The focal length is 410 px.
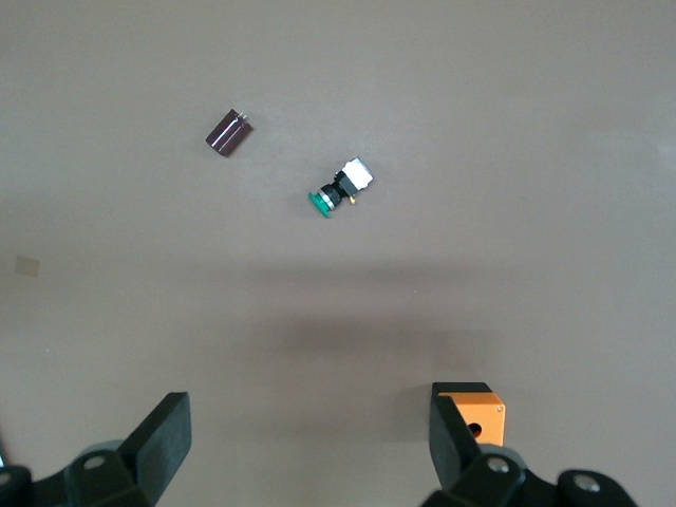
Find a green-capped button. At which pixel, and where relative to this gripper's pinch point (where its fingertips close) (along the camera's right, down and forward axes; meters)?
(340, 189), offset (0.011, -0.140, 0.338)

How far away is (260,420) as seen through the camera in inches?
22.30

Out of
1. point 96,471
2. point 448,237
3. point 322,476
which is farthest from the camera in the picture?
point 322,476

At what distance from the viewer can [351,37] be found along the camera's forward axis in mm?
496

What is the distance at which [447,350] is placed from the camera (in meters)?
0.557

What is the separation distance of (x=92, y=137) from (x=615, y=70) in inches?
26.00

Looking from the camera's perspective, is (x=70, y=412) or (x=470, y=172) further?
(x=70, y=412)

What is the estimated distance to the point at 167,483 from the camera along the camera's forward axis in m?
0.131

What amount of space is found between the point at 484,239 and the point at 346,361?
9.66 inches

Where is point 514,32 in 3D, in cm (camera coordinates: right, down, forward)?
(21.4, -27.4, 49.8)

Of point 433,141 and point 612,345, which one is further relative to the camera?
point 612,345

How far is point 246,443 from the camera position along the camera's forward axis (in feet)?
1.873

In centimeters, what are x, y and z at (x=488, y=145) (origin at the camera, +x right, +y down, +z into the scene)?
(18.8, -14.0, 51.8)

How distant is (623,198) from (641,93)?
131 mm

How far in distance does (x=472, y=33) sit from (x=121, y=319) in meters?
0.580

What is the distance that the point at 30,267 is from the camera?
1.737 feet

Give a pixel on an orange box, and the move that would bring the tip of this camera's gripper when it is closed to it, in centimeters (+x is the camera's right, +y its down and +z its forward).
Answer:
(475, 415), offset (17.9, 14.0, 34.3)

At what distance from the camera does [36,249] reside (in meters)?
0.526

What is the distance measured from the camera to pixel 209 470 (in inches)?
22.68
